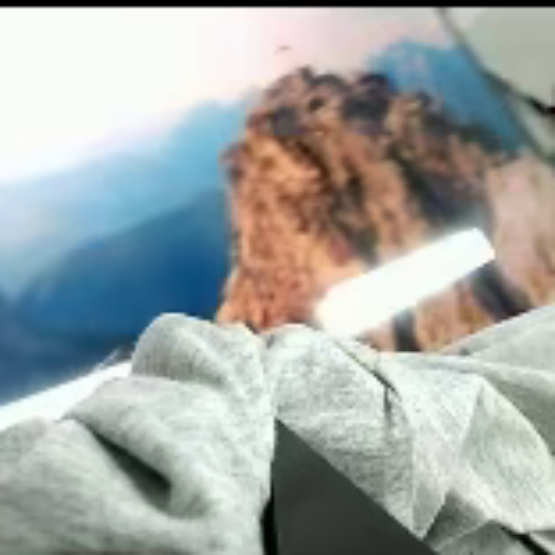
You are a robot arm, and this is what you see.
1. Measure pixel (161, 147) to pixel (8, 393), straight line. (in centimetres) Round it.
30 cm.
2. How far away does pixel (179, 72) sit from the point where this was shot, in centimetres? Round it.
89 cm.
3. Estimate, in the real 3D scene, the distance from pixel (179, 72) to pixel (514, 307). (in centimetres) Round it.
46 cm.
